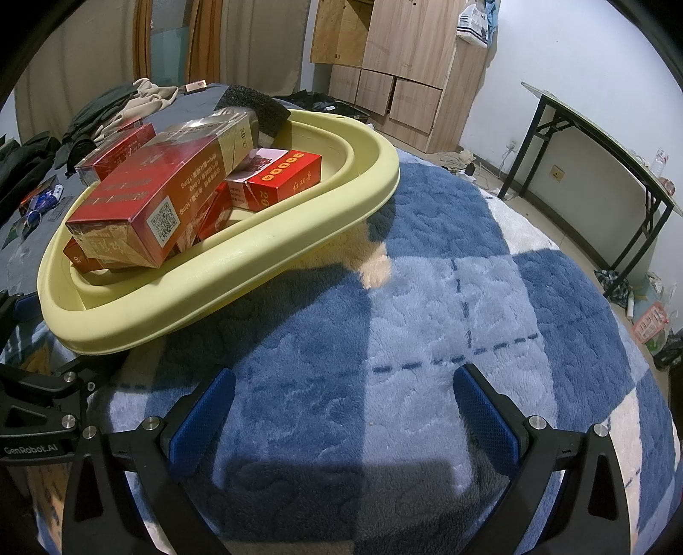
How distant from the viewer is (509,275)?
0.425 feet

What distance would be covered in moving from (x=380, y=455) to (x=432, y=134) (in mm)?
1714

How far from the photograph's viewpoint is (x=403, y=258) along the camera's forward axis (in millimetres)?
130

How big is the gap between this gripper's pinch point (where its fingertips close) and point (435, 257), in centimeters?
7.2

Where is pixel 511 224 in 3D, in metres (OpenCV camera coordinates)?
(0.120, -0.050, 0.159)

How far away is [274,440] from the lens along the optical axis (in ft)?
0.261

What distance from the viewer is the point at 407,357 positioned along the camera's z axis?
0.333 ft

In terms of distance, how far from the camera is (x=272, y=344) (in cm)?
10.1

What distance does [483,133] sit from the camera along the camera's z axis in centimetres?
139.4

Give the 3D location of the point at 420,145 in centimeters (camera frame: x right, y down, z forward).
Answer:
(47.4, -94.2, 144.1)

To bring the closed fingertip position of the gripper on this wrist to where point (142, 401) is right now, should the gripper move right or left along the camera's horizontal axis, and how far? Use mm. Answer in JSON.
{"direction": "left", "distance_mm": 87}

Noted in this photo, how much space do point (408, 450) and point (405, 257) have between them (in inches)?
3.53

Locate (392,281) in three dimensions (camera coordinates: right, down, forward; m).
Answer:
(0.022, -0.006, 0.121)

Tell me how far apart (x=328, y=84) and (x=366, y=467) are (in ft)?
8.107

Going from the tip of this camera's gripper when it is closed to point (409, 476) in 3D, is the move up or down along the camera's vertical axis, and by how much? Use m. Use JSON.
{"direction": "down", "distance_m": 0.026}

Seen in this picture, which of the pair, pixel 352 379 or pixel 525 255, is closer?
pixel 352 379

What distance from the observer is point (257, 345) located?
0.101 metres

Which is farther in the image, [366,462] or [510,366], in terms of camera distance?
[510,366]

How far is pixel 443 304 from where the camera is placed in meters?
0.115

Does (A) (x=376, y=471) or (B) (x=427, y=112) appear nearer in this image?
(A) (x=376, y=471)

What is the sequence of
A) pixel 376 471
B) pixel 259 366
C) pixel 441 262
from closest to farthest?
pixel 376 471 < pixel 259 366 < pixel 441 262

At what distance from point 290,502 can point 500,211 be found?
8.41 inches

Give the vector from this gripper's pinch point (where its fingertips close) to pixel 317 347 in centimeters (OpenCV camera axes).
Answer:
(-1.2, -1.6, -2.8)

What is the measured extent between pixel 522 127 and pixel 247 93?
1801mm

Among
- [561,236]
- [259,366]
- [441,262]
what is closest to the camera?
[259,366]

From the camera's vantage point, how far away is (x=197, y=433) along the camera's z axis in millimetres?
65

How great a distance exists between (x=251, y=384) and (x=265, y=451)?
0.026 m
